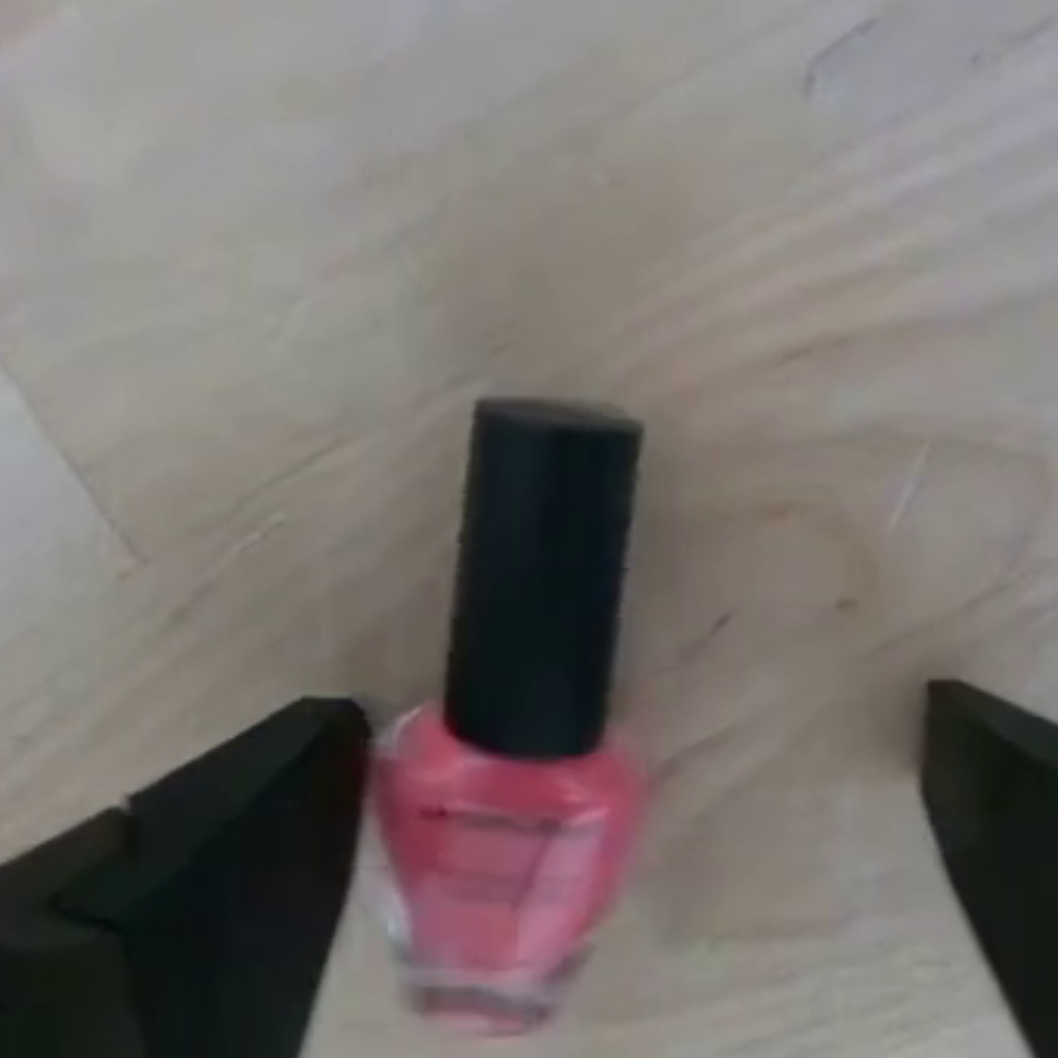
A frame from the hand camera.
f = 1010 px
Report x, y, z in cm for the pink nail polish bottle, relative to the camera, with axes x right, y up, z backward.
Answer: (-0.3, -2.8, -8.9)
